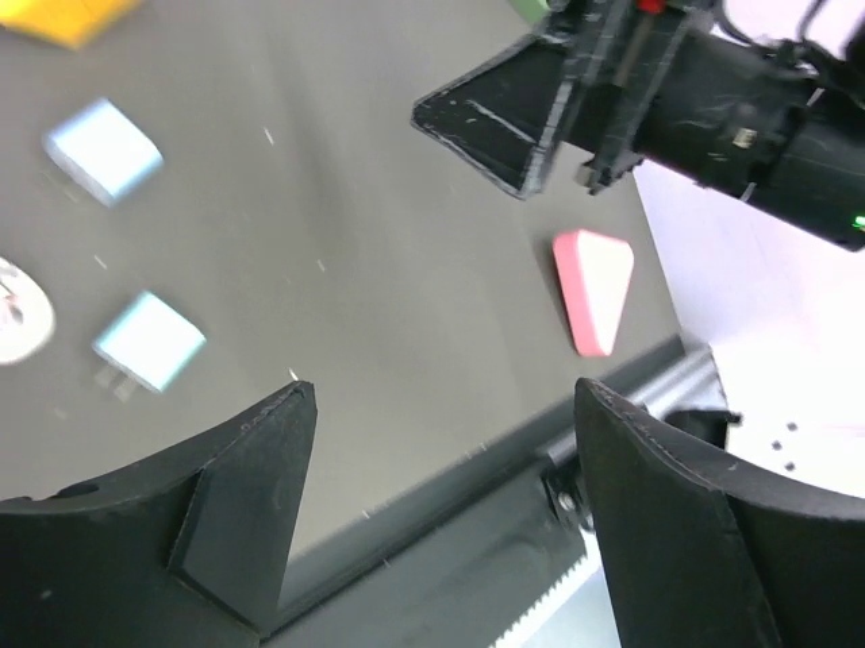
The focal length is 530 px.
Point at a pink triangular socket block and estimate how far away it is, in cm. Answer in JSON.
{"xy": [592, 262], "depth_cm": 57.8}
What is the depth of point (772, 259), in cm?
68.4
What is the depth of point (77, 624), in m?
0.059
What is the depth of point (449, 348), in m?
0.483
